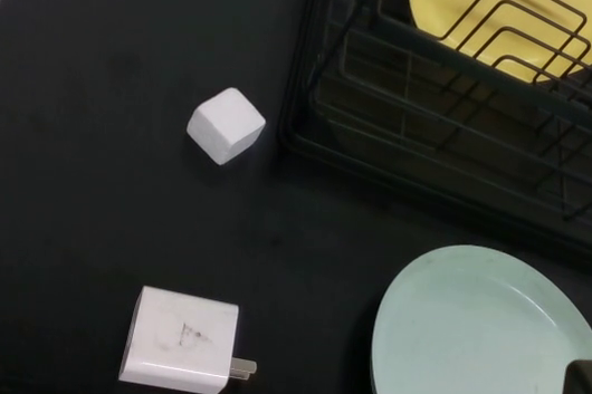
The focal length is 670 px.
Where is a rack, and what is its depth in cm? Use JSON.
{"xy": [584, 165], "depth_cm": 61.4}
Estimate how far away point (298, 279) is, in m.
0.448
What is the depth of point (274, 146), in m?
0.494
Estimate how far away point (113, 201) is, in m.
0.418
